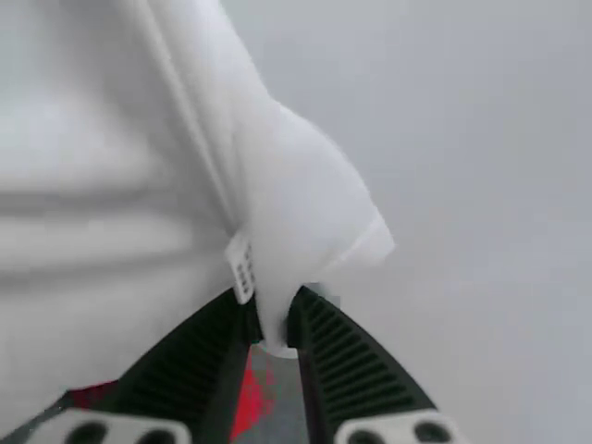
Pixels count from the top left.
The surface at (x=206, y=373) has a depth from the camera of 3.6 inches.
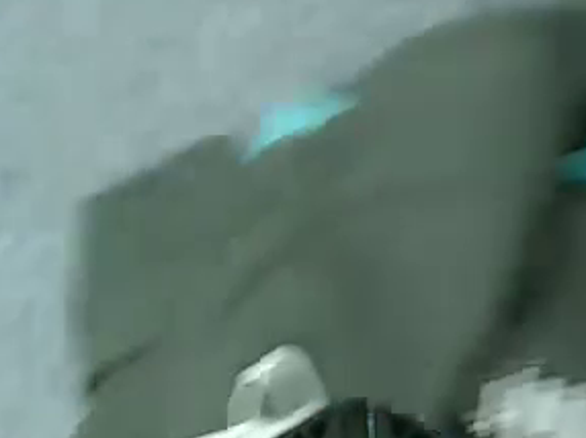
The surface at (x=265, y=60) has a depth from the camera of 12.2 inches.
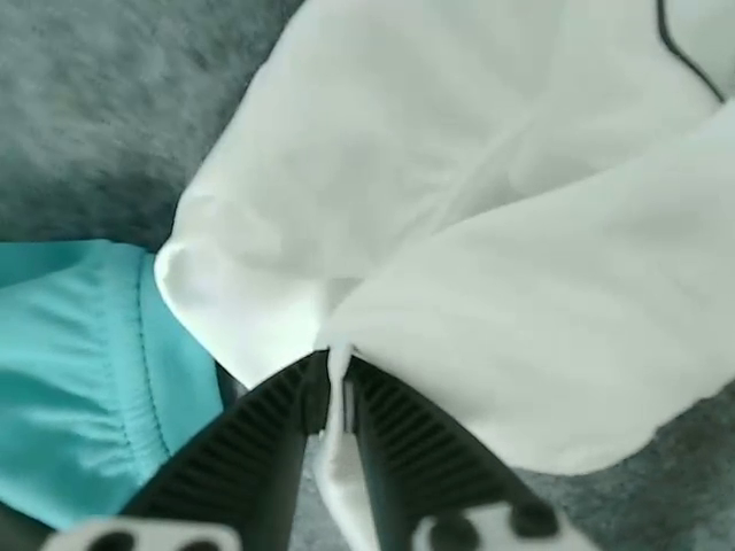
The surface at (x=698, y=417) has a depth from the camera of 6.9 inches.
